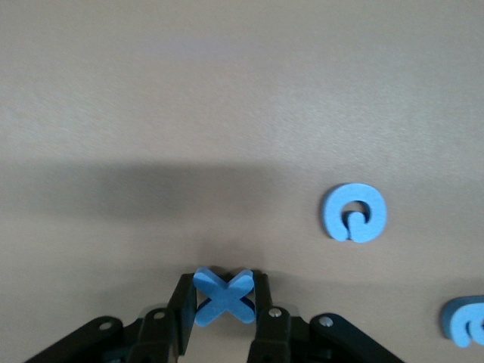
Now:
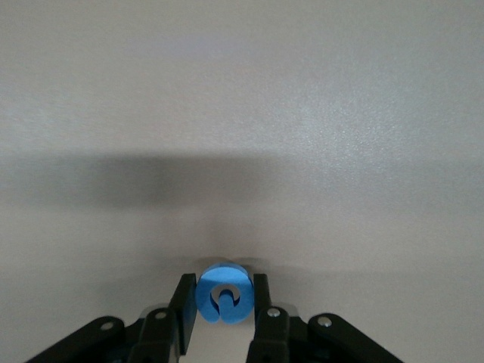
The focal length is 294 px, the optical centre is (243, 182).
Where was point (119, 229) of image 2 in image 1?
[243, 143]
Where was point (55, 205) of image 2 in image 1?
[177, 115]
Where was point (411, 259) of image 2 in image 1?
out of view
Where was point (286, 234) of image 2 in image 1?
[421, 153]
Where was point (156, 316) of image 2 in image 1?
on the gripper
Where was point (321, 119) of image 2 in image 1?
[467, 27]
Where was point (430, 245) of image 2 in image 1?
out of view
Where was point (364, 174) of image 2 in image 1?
out of view
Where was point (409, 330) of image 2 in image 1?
out of view
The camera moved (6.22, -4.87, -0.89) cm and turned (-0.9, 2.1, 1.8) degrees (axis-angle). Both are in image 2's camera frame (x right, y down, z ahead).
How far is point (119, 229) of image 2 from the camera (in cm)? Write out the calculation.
Same point in image 1: (243, 143)
Lens distortion: small
With the camera's turn undone = (243, 143) rotated by (0.9, -2.1, -1.8) degrees = (231, 138)
Shift in x = 231 − 119 = 112 px
Pixels from centre = 231 − 243 = -12 px
Depth = (focal length × move right − pixels from centre × move ahead) / shift = (294 × 6.22 − (-12) × (-0.89)) / 112 = (1828.68 − 10.68) / 112 = 1818 / 112 = 16.2 cm
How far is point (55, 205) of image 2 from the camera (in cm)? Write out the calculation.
Same point in image 1: (177, 115)
Lens distortion: small
With the camera's turn undone = (177, 115) rotated by (0.9, -2.1, -1.8) degrees = (163, 112)
Shift in x = 163 − 55 = 108 px
Pixels from centre = 163 − 243 = -80 px
Depth = (focal length × move right − pixels from centre × move ahead) / shift = (294 × 6.22 − (-80) × (-0.89)) / 108 = (1828.68 − 71.2) / 108 = 1757.48 / 108 = 16.3 cm
